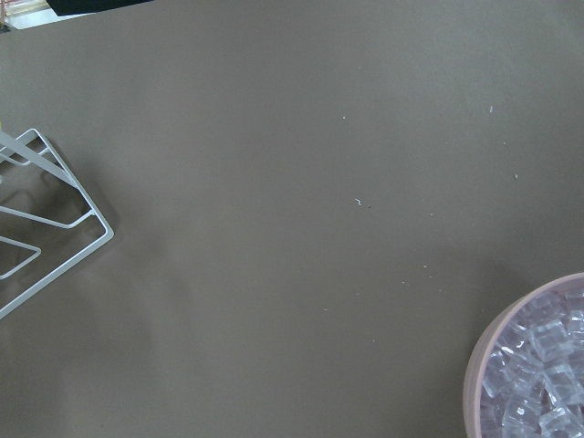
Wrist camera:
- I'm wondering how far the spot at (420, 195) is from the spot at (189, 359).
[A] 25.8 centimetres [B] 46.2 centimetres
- [A]
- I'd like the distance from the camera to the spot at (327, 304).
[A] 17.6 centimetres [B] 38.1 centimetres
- [B]
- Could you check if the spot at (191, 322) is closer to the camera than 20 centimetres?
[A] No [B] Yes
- [A]
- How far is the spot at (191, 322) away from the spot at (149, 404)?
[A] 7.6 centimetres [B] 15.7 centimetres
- [A]
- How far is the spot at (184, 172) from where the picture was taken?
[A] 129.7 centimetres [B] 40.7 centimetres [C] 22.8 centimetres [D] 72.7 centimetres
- [B]
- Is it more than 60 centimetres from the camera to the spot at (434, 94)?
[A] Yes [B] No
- [B]
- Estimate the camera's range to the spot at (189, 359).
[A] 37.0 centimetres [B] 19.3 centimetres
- [A]
